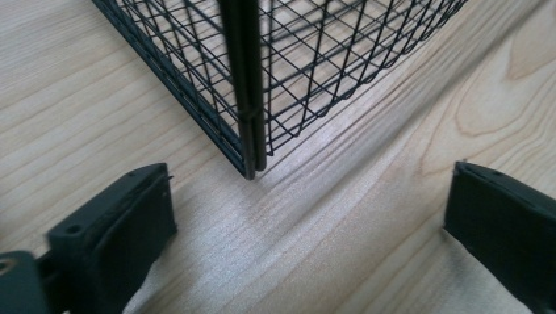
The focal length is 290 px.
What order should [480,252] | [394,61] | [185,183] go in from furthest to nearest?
[394,61] > [185,183] > [480,252]

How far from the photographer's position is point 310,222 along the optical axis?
97 millimetres

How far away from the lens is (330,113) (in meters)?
0.12

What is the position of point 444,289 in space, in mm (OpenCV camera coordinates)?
(52, 42, 88)

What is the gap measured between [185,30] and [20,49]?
7.5 centimetres

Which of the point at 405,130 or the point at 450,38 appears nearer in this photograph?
the point at 405,130

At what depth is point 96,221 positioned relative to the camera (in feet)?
0.18

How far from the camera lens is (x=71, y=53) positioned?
12.9 centimetres

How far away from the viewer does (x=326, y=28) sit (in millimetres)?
136

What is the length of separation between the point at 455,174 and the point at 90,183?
0.392 feet

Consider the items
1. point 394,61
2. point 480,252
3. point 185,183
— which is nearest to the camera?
point 480,252

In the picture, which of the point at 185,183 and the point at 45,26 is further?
the point at 45,26

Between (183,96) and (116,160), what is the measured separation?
0.114 ft

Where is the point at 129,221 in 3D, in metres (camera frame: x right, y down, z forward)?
(-0.033, 0.014, 0.063)

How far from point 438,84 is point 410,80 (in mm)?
12

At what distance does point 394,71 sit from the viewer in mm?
126

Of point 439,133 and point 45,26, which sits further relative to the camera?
point 45,26

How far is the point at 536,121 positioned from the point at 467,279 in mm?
76

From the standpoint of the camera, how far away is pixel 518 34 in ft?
0.46

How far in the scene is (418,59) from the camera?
130 mm

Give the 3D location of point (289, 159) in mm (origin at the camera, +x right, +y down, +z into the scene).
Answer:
(4, 1, 107)

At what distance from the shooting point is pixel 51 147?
0.11 m
